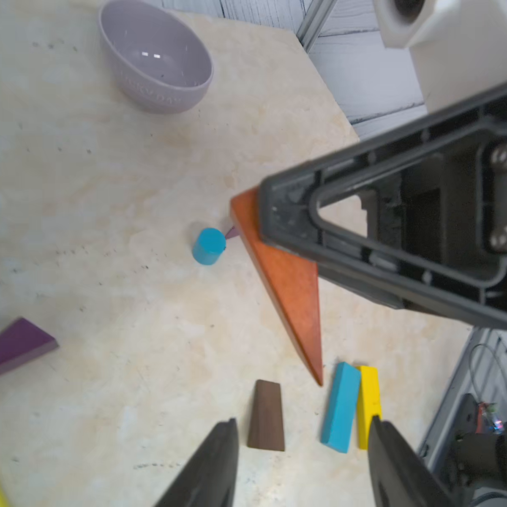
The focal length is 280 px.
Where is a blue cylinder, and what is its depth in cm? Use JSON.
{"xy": [208, 245], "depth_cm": 28.8}
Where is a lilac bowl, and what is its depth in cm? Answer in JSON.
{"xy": [157, 57], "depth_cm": 34.0}
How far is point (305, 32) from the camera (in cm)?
62.4
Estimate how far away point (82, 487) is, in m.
0.201
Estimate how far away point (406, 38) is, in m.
0.108
